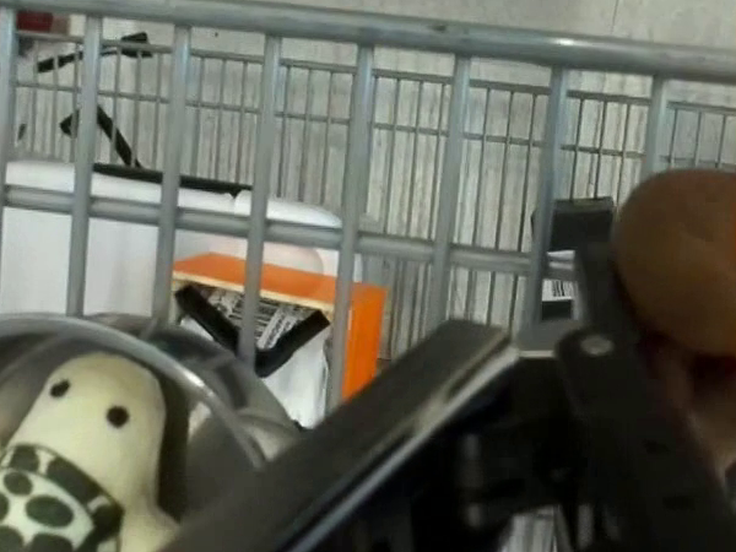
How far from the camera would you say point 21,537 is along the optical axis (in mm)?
198

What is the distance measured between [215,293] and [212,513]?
1.720 feet

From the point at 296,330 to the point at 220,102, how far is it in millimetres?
468

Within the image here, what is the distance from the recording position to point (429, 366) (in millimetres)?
126

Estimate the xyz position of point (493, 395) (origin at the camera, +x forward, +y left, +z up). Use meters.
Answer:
(0.126, -0.018, -0.017)

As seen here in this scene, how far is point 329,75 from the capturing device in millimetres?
946

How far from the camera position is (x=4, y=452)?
20.2 centimetres

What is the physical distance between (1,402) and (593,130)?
77.1cm

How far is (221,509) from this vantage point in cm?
10.1

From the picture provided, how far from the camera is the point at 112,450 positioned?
0.637 ft

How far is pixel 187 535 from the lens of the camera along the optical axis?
0.098 metres

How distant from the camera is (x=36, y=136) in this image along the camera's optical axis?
105.2 centimetres

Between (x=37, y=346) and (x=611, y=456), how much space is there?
0.464 feet

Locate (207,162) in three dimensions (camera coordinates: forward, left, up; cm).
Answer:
(101.3, 16.9, 12.4)

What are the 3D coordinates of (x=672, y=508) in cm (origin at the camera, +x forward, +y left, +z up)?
(8.5, -2.9, -2.3)

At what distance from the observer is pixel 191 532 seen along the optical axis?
0.098 m
